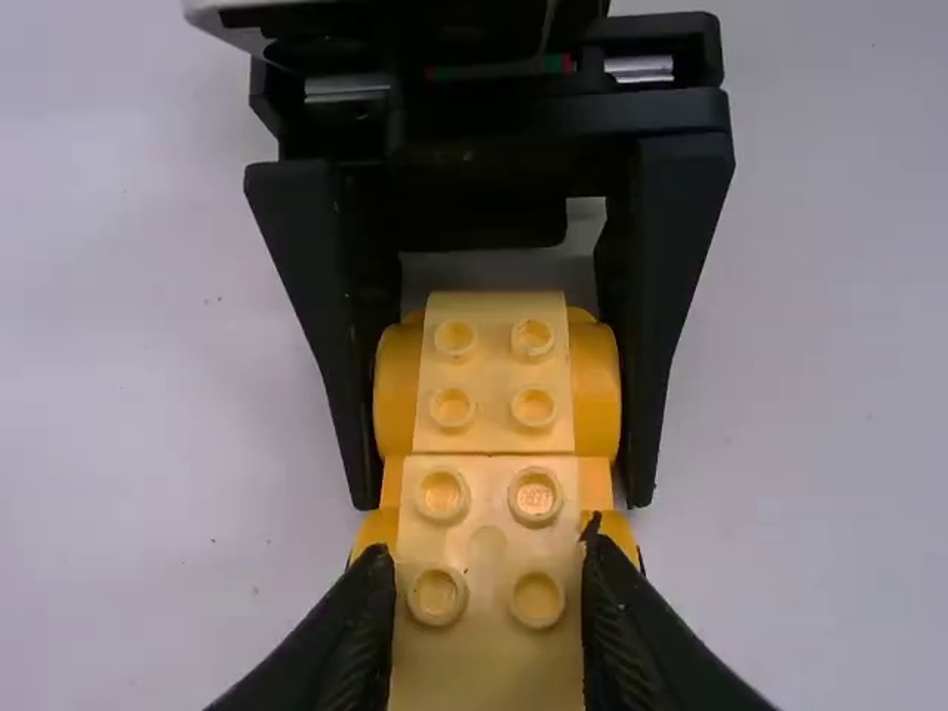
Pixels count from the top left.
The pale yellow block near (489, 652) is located 1.3 centimetres from the end effector's fingertips.
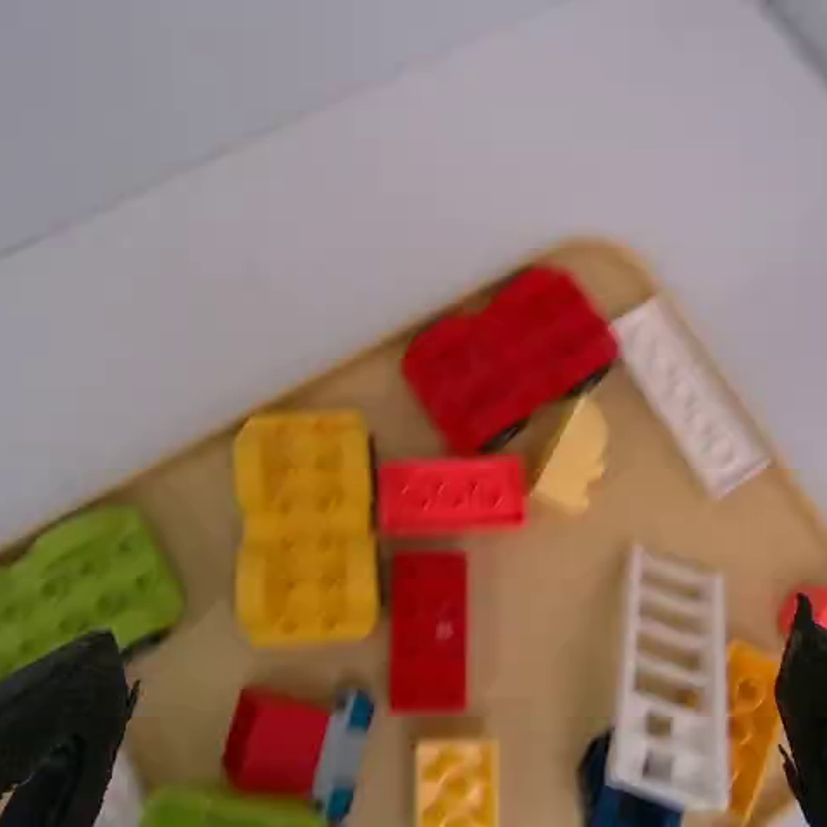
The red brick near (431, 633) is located 19.0 centimetres from the end effector's fingertips.
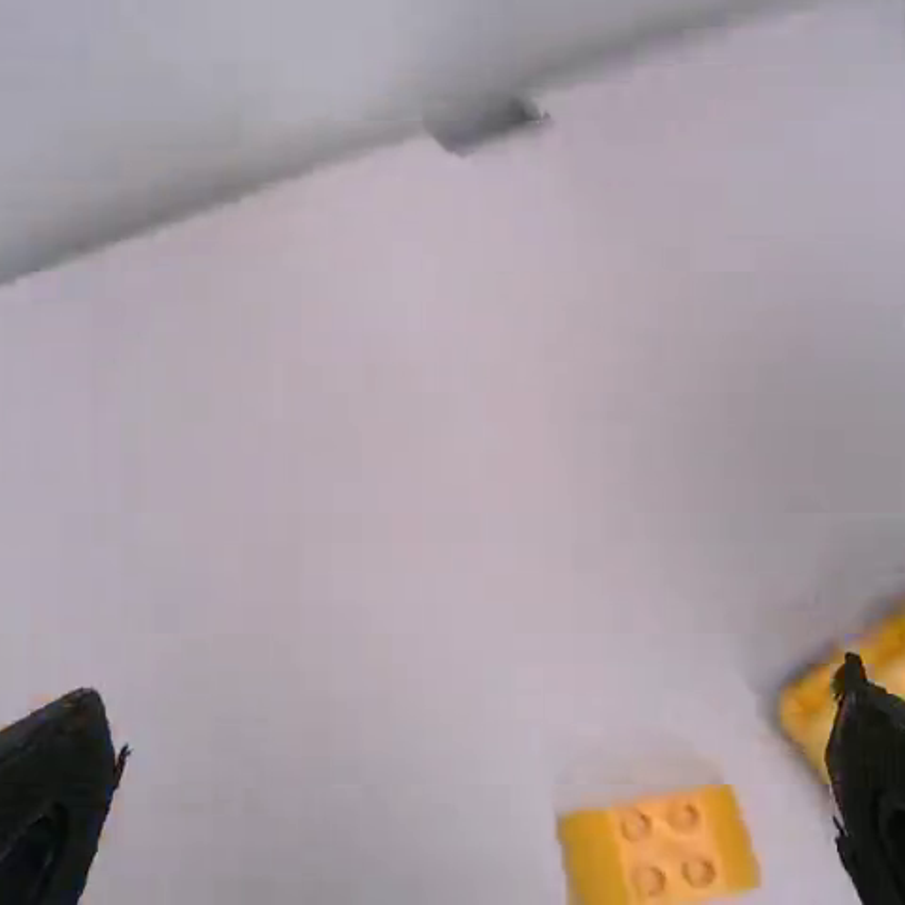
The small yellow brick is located 18.0 centimetres from the end effector's fingertips.
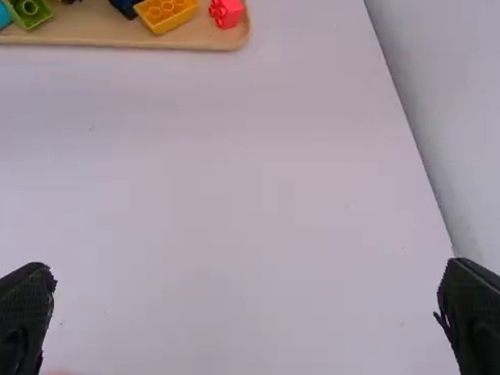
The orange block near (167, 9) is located 37.8 centimetres from the end effector's fingertips.
